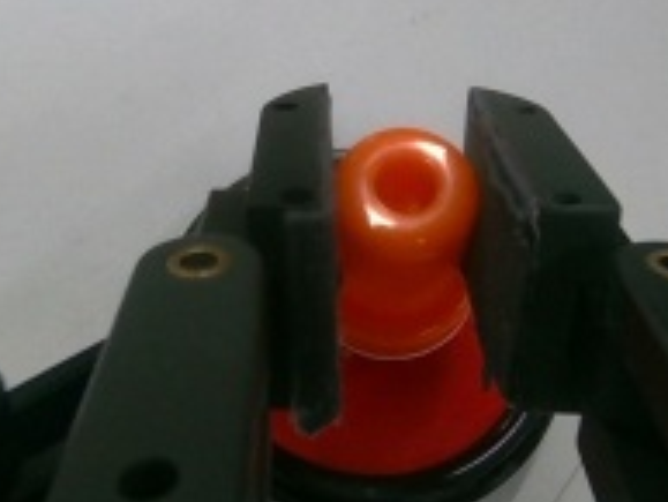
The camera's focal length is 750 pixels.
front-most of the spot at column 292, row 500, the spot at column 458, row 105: the spot at column 292, row 500
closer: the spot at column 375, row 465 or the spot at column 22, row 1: the spot at column 375, row 465
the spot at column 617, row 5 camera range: 19 cm
